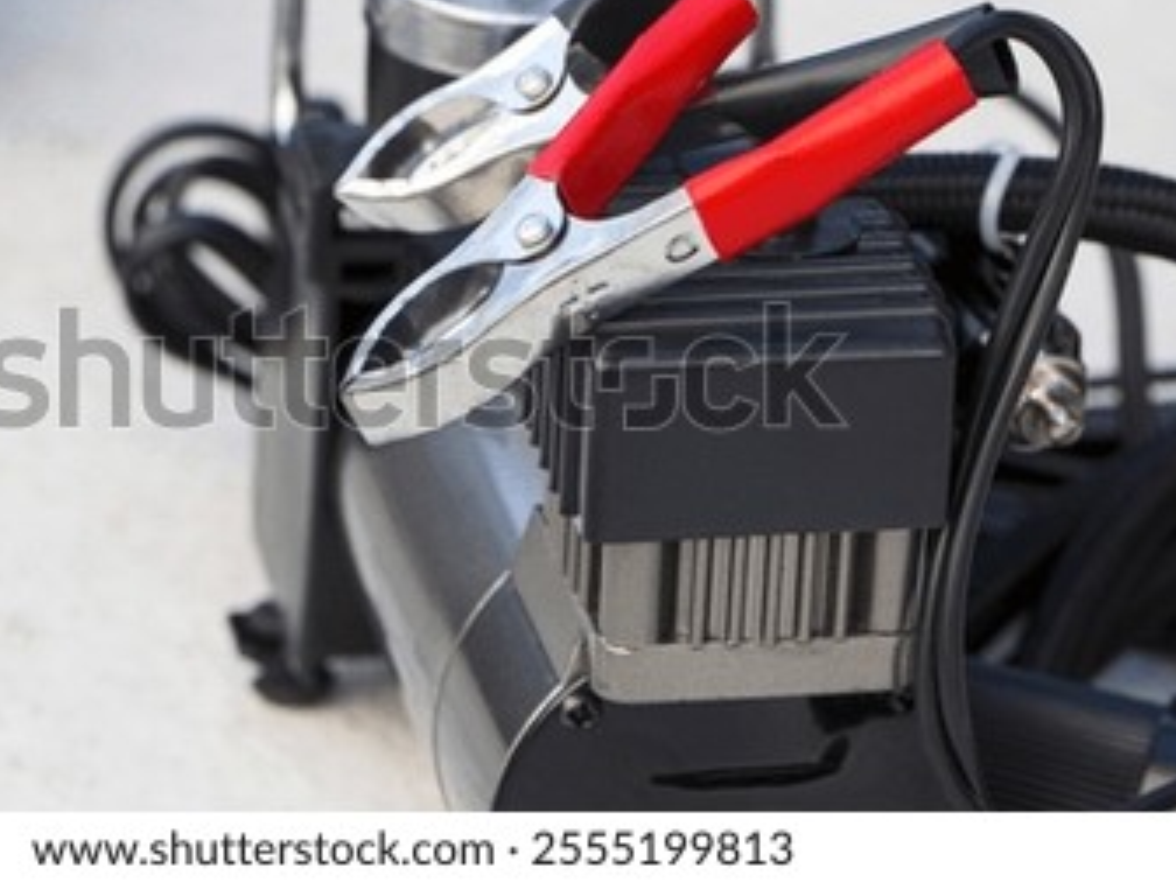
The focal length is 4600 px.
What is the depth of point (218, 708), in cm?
82.8
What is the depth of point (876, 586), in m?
0.654
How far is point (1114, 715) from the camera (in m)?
0.722
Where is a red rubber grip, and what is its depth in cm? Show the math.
Position in the image: (831, 152)
Endpoints: (705, 225), (960, 68)
Apparent size = sqrt((960 - 705)^2 + (225 - 68)^2) = 299 px
Actual size ≈ 4.1 cm
Distance = focal length * actual size / apparent size = 4600 * 4.1 / 299 = 63.1 cm
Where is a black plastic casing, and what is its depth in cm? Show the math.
Position in the image: (761, 397)
Endpoints: (547, 463), (950, 337)
Apparent size = sqrt((950 - 547)^2 + (463 - 337)^2) = 422 px
Actual size ≈ 5.9 cm
Distance = focal length * actual size / apparent size = 4600 * 5.9 / 422 = 64.3 cm
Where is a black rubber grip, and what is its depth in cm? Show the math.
Position in the image: (841, 75)
Endpoints: (694, 110), (1006, 47)
Apparent size = sqrt((1006 - 694)^2 + (110 - 47)^2) = 318 px
Actual size ≈ 4.6 cm
Distance = focal length * actual size / apparent size = 4600 * 4.6 / 318 = 66.5 cm
